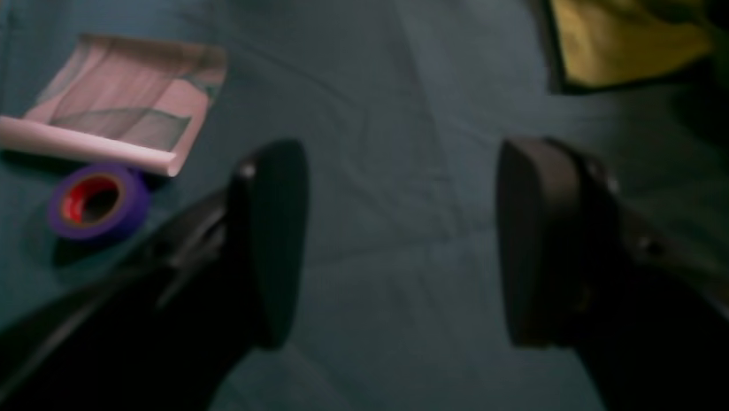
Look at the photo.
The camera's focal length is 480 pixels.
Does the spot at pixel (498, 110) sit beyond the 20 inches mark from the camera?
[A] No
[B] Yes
A
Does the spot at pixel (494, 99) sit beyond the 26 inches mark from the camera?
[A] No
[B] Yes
A
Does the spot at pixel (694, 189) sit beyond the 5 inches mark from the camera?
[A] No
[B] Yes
B
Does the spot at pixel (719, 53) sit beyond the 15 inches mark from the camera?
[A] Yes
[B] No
B
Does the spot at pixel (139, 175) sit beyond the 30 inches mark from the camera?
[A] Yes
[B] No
B
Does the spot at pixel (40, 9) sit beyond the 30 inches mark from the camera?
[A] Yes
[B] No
B
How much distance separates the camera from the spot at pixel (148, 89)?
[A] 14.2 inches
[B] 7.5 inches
A
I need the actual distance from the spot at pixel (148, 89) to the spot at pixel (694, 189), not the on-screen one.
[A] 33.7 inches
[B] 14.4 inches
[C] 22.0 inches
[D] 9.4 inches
B
